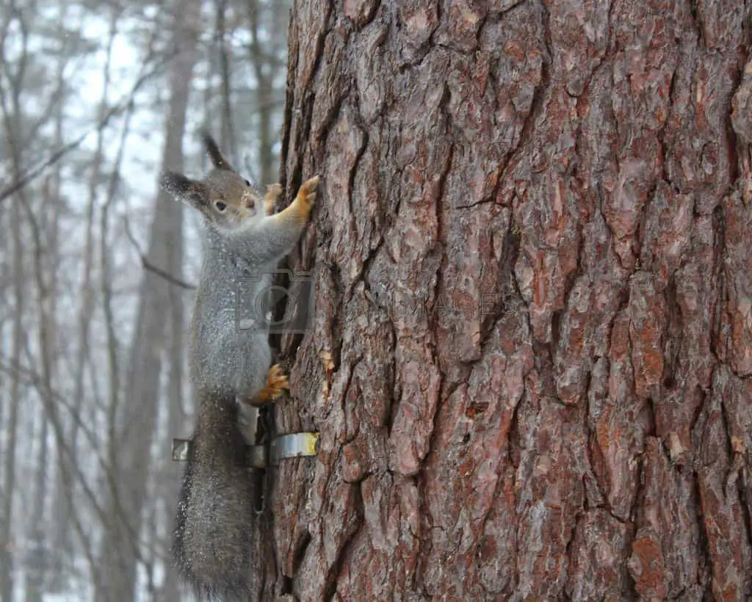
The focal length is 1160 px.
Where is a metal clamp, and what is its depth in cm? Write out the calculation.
Pixel: (261, 451)
Endpoints: (172, 454), (316, 446)
Size in the image = √((316 − 172)² + (454 − 446)²) = 144 px
Actual size ≈ 12.5 cm
Depth = focal length × actual size / size in the image = 1160 × 12.5 / 144 = 100.7 cm
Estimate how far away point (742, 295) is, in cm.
86.8
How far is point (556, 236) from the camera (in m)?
0.870
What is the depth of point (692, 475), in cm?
85.6
